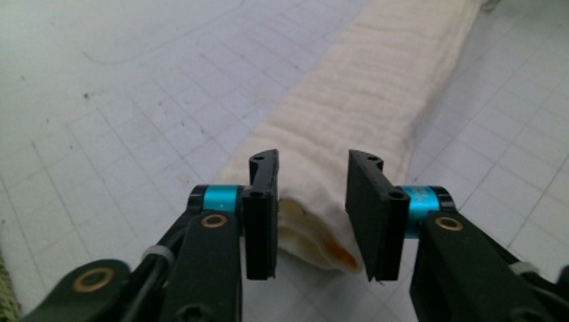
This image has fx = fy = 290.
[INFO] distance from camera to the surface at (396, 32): 19 centimetres
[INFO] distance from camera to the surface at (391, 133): 13 centimetres
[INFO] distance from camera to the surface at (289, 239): 12 centimetres
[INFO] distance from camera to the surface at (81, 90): 20 centimetres
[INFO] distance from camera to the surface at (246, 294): 12 centimetres
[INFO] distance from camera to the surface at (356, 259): 9 centimetres
